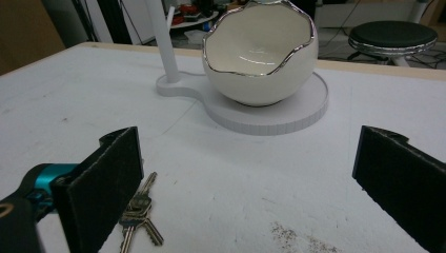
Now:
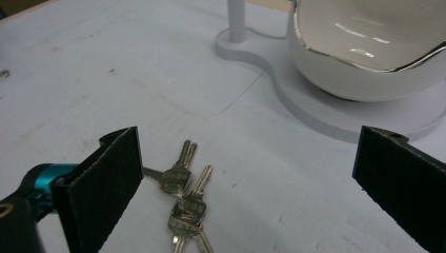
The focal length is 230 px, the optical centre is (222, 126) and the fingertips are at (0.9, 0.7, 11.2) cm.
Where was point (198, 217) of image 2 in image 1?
[144, 208]
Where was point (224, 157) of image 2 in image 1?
[166, 164]
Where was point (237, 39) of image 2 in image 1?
[172, 80]
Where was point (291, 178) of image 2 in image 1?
[221, 168]
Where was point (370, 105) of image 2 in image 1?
[274, 106]
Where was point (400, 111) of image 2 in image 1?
[295, 104]
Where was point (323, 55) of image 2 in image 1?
[223, 72]
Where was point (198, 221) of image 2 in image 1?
[144, 211]
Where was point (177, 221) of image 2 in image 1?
[126, 216]
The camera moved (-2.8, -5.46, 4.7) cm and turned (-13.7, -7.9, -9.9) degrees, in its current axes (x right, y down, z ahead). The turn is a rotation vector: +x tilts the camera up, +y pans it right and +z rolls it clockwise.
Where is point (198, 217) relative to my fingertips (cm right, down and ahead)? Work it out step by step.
Same point in image 1: (144, 208)
Lens distortion: small
Without the rotation = (144, 208) rotated by (13.7, 7.9, 9.9) degrees = (173, 138)
Parallax in y = 138 - 217 = -79 px
Pixels from centre = 138 - 126 = 12 px
Depth = (focal length * move down - pixels from centre * move ahead) / parallax = (230 * (-5.46) - 12 * 4.7) / (-79) = (-1255.8 - 56.4) / (-79) = -1312.2 / (-79) = 16.6 cm
Right of the camera = (x - centre x) * depth / focal length = (198 - 222) * 16.6 / 230 = -1.7 cm
Down from the camera = (y - centre y) * depth / focal length = (217 - 126) * 16.6 / 230 = 6.6 cm
From the fingertips = (right, down, depth) - fingertips = (-1.7, 6.6, 16.6) - (0.9, 0.7, 11.2) = (-2.6, 5.9, 5.4) cm
If I closed now, would that point be between the fingertips? no
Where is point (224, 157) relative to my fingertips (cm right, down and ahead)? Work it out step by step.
Same point in image 1: (166, 164)
Lens distortion: small
Without the rotation = (166, 164) rotated by (13.7, 7.9, 9.9) degrees = (198, 101)
Parallax in y = 101 - 157 = -56 px
Pixels from centre = 101 - 126 = -25 px
Depth = (focal length * move down - pixels from centre * move ahead) / parallax = (230 * (-5.46) - (-25) * 4.7) / (-56) = (-1255.8 - (-117.5)) / (-56) = -1138.3 / (-56) = 20.3 cm
Right of the camera = (x - centre x) * depth / focal length = (224 - 222) * 20.3 / 230 = 0.2 cm
Down from the camera = (y - centre y) * depth / focal length = (157 - 126) * 20.3 / 230 = 2.7 cm
From the fingertips = (right, down, depth) - fingertips = (0.2, 2.7, 20.3) - (0.9, 0.7, 11.2) = (-0.7, 2.0, 9.1) cm
If I closed now, would that point be between the fingertips? no
